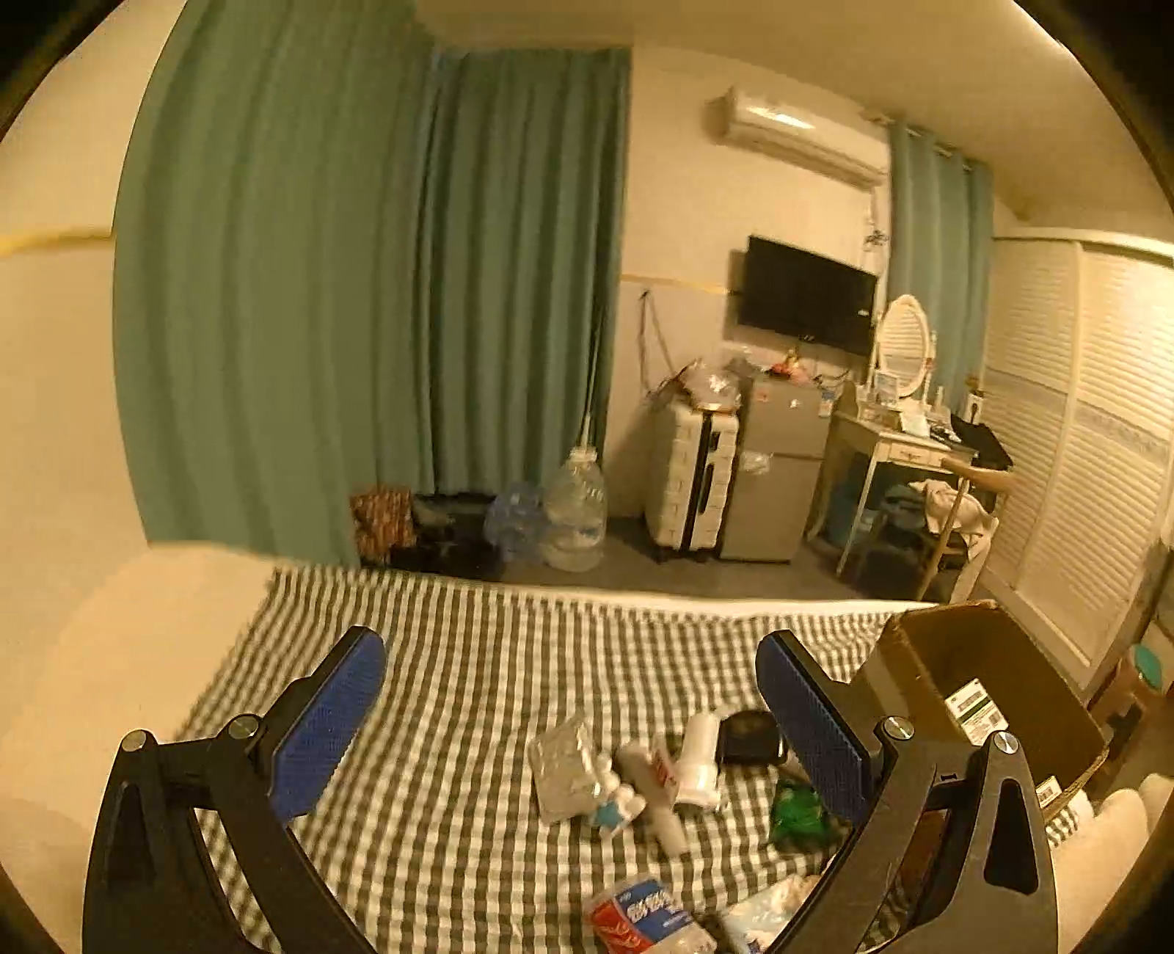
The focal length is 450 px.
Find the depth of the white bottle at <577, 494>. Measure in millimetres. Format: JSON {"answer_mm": 1599}
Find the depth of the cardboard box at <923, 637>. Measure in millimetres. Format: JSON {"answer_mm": 355}
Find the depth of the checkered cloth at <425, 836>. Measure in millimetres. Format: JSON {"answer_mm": 280}
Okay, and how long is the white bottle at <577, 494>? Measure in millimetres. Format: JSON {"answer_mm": 472}
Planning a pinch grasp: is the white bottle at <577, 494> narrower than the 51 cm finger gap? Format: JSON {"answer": true}
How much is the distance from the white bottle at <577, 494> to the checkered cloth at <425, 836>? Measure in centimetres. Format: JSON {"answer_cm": 135.9}
